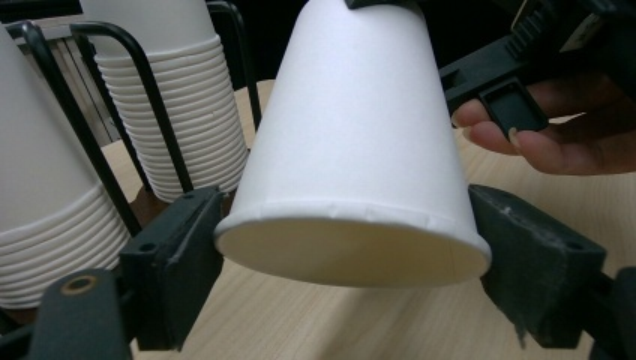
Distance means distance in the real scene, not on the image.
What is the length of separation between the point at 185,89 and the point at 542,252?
18.5 centimetres

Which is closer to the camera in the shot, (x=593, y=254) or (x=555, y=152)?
(x=593, y=254)

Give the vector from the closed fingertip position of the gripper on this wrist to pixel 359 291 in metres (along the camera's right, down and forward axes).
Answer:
(0.011, 0.050, 0.053)

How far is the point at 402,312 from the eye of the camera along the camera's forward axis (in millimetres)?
154

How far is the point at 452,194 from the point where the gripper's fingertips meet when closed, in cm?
4.9

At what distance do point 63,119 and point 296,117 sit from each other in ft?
0.471

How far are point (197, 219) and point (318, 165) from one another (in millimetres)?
36

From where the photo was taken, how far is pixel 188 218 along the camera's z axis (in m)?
0.078

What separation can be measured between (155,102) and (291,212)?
0.143m

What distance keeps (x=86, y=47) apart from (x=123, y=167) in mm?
145

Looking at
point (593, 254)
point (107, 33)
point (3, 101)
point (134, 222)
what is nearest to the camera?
point (593, 254)

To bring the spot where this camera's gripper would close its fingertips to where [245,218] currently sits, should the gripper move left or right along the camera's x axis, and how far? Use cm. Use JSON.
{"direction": "left", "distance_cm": 2.4}

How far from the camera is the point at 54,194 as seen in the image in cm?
14.9

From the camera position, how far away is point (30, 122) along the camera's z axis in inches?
5.52

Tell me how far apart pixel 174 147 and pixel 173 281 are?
133 mm

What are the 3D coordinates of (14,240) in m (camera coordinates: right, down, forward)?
(-0.133, 0.027, 0.142)

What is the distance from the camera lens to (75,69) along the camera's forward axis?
3.863 feet

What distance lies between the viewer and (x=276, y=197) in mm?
63

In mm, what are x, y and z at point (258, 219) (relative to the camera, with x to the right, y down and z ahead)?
(-12, 8, 63)

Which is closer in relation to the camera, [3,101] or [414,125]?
[414,125]

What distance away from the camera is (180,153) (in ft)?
0.621

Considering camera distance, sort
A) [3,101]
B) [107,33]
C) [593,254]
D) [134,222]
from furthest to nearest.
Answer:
[134,222] → [107,33] → [3,101] → [593,254]

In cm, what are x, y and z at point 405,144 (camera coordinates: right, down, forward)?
(1.8, -0.7, 6.8)

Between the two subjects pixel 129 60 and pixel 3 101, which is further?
pixel 129 60

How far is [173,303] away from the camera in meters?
0.069

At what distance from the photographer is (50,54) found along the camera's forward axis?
0.439ft

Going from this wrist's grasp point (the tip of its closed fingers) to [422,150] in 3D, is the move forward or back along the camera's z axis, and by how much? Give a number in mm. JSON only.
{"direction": "back", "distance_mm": 44}
